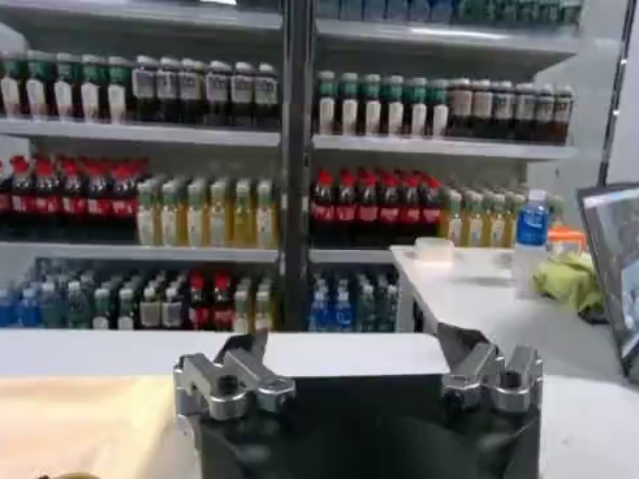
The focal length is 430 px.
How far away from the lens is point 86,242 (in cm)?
133.7

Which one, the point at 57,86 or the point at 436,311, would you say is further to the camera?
the point at 57,86

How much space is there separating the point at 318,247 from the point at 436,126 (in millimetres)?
545

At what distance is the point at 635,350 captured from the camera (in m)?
0.563

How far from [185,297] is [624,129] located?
2.088 metres

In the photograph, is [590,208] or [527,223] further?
[527,223]

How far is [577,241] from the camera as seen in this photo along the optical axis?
100.6cm

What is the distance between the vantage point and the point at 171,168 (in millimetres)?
1631

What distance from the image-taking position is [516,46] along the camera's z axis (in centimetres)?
139.4

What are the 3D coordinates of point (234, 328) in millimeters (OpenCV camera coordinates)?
(-272, 289, 1409)

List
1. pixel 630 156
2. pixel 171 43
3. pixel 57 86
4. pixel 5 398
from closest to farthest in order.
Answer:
1. pixel 5 398
2. pixel 57 86
3. pixel 171 43
4. pixel 630 156

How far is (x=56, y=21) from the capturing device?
1.421 metres

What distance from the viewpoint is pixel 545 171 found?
1.693 meters

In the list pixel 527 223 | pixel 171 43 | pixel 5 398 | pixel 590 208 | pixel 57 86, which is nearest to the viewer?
pixel 5 398

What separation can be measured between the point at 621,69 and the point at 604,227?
0.975m

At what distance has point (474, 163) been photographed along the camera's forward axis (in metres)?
1.689

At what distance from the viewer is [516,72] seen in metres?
1.656

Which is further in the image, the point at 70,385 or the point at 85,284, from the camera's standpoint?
the point at 85,284

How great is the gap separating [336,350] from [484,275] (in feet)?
1.728

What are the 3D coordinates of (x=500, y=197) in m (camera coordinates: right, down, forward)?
(0.605, -0.141, 1.406)

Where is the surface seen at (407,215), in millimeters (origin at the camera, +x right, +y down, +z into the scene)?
(289, -78, 1390)

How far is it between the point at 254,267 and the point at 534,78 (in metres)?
1.327

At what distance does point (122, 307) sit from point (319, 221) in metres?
0.676
